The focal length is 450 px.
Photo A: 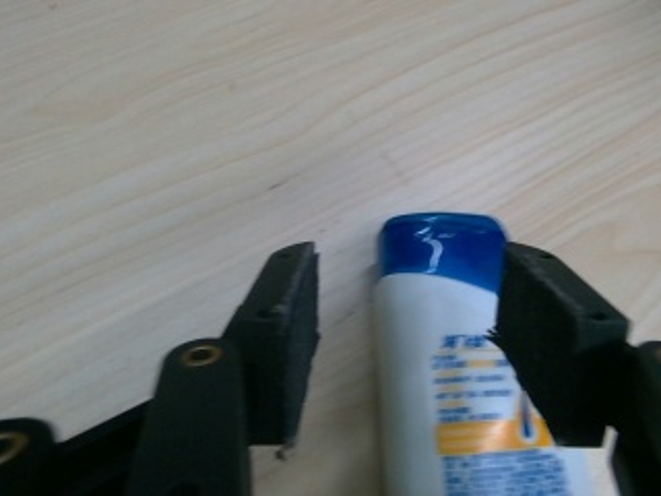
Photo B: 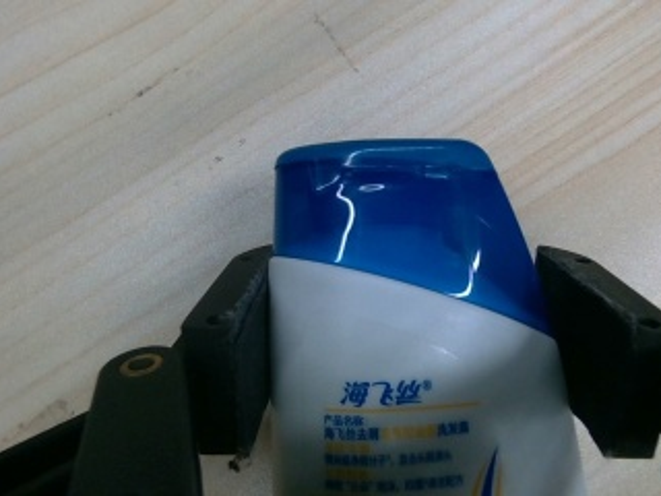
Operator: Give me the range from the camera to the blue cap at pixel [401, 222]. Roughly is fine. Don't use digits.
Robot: Seven centimetres
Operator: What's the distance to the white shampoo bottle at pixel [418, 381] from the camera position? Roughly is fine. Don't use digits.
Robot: Seven centimetres
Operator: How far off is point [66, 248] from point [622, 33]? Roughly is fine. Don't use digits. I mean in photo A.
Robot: Twenty-eight centimetres
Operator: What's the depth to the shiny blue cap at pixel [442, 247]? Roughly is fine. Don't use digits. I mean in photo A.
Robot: Fourteen centimetres
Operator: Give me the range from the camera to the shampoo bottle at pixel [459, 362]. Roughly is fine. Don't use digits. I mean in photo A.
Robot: Twelve centimetres
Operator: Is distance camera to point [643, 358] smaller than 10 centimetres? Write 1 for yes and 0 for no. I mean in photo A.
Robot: 1
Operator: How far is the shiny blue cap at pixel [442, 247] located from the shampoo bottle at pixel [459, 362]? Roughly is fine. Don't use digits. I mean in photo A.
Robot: Four centimetres
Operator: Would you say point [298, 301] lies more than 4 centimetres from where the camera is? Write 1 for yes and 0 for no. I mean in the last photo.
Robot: 1
